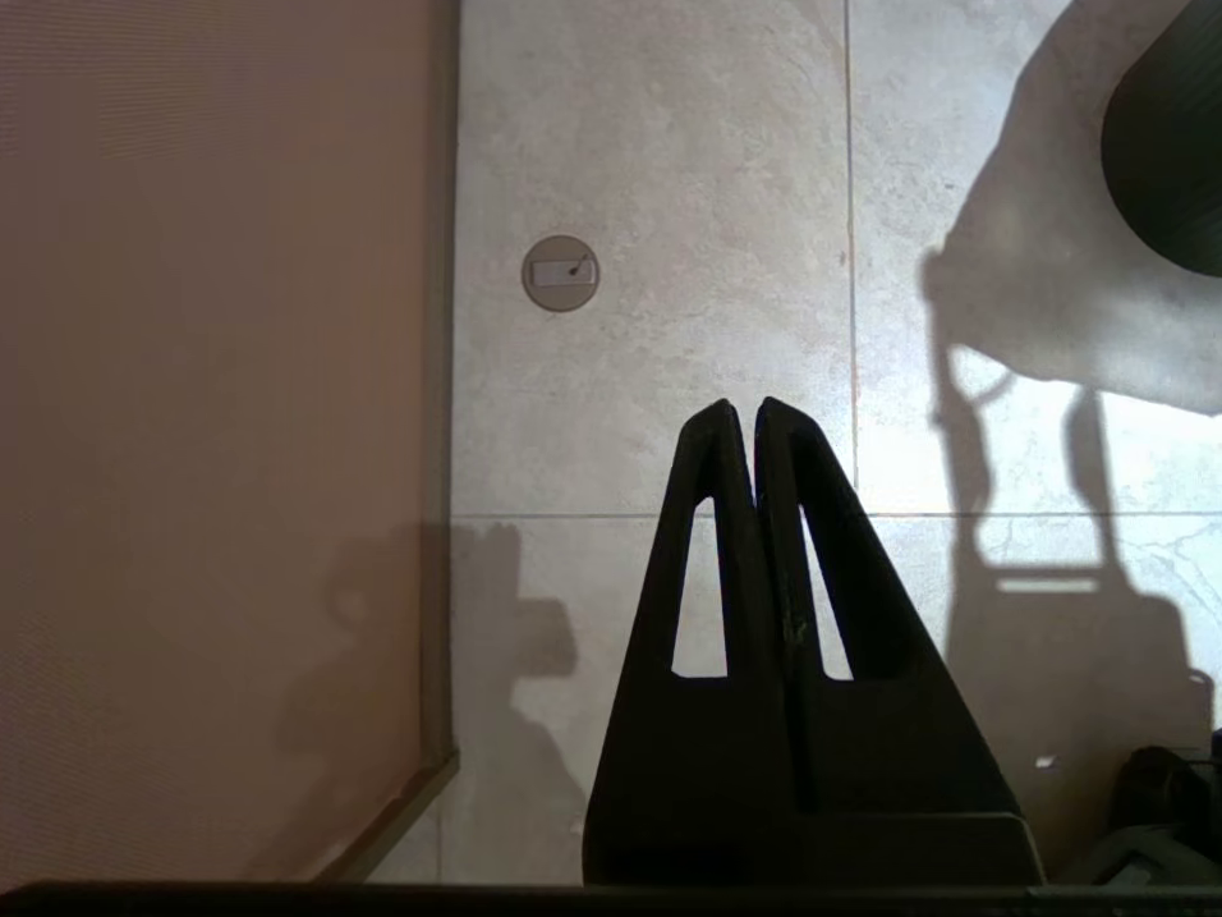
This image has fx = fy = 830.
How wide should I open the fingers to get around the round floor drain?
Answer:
~5.8 cm
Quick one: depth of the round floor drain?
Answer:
~63.0 cm
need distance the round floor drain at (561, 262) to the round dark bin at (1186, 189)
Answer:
~44.0 cm
